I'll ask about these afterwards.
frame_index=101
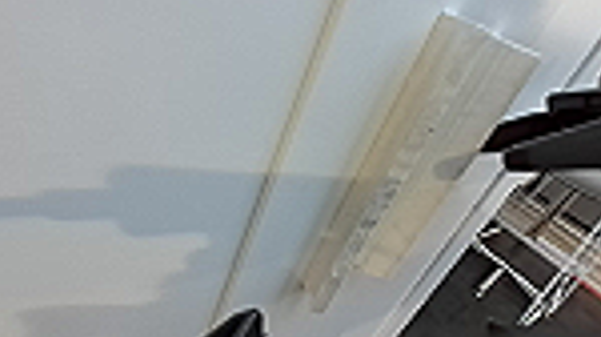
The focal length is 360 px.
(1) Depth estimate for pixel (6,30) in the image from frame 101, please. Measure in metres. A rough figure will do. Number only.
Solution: 0.10
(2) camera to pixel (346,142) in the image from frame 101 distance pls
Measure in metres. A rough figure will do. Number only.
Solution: 0.21
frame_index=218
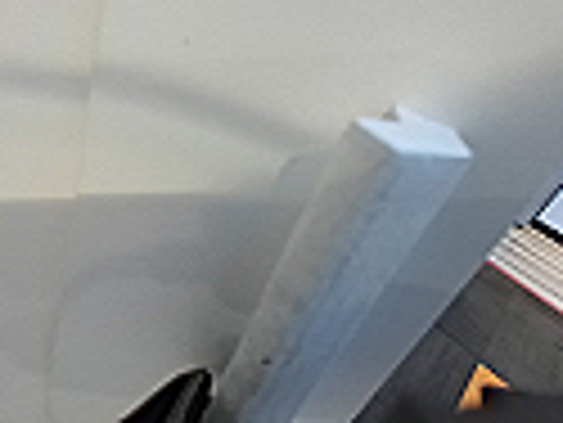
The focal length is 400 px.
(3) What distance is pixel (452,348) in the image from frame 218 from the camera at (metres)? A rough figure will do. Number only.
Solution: 1.84
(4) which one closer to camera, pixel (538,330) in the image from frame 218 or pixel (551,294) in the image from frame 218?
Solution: pixel (538,330) in the image from frame 218
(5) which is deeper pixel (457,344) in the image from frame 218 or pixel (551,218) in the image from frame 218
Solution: pixel (551,218) in the image from frame 218
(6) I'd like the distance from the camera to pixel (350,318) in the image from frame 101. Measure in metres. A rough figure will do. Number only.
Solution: 0.46
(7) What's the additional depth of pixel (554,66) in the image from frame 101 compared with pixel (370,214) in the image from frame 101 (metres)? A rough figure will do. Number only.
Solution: 0.12
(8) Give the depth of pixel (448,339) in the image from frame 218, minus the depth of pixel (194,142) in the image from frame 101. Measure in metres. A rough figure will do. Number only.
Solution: 1.73
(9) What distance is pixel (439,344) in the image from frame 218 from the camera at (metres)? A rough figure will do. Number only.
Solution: 1.83
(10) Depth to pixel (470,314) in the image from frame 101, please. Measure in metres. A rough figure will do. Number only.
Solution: 1.70
